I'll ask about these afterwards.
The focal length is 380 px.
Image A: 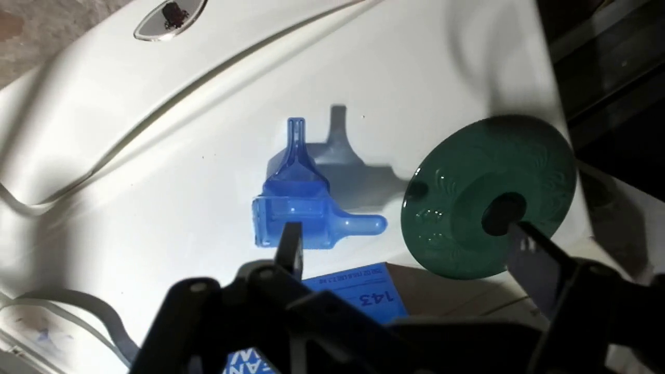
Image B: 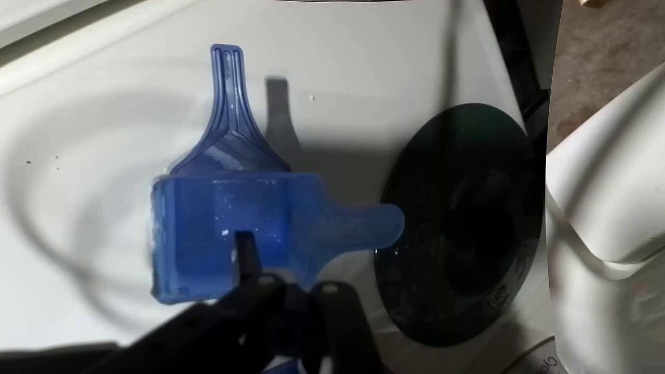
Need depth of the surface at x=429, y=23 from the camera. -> 26.4 cm
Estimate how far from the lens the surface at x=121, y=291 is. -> 25.2 cm
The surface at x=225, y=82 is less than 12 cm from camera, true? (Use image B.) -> nope
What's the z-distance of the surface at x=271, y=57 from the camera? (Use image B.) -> 25.5 cm
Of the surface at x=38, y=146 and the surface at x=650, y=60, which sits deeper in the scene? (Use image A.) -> the surface at x=650, y=60
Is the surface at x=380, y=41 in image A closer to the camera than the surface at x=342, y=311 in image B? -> nope
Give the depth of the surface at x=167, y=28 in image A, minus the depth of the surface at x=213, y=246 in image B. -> 22.1 cm
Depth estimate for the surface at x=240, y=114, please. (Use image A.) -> 40.5 cm
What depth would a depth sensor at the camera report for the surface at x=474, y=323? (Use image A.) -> 9.7 cm
